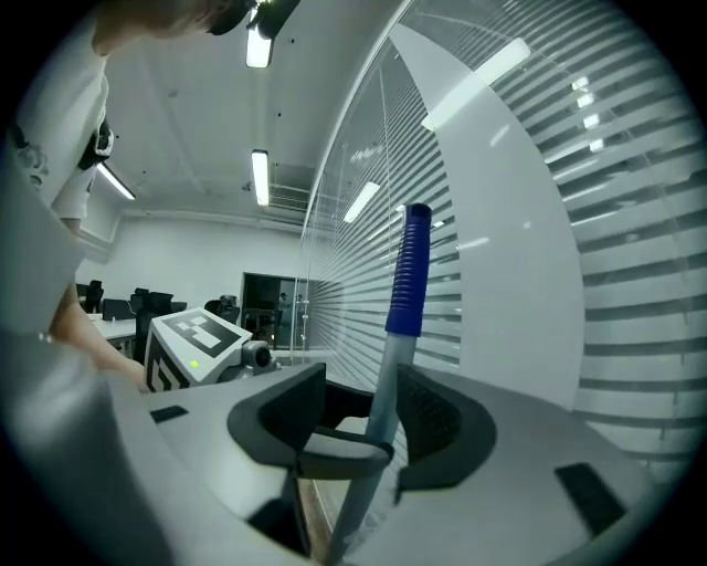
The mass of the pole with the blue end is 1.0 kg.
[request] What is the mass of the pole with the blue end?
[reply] 1.0 kg
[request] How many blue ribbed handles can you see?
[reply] There is one blue ribbed handle.
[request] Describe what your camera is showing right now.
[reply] A pole with a blue ribbed end stands between the dark jaws of a gripper, beside a glass partition with blinds, while a person on the left is near a box with black-and-white markers in an office-like room.
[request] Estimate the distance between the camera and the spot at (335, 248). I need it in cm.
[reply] 71.1 cm.
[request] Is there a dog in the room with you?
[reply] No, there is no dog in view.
